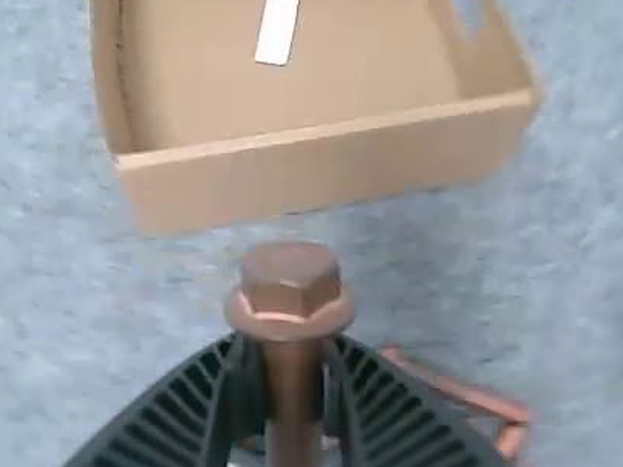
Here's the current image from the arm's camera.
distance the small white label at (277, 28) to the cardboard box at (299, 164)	127mm
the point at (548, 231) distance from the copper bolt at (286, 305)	271mm
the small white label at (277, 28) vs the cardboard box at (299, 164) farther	the small white label
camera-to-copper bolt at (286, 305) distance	116mm
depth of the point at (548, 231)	356mm
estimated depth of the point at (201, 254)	342mm
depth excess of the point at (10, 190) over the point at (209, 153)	63mm
